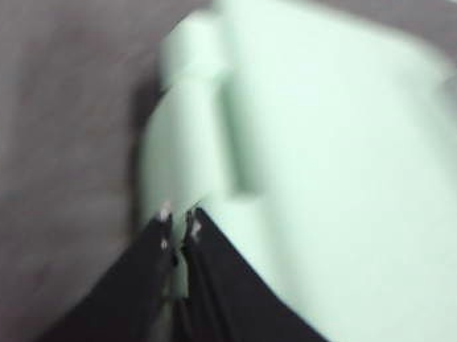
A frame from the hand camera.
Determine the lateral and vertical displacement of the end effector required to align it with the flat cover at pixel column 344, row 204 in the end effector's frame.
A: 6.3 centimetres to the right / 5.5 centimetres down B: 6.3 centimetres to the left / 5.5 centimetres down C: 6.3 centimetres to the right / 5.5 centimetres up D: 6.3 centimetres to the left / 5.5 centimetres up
A
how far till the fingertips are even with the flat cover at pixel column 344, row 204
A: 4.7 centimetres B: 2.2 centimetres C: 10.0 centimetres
C
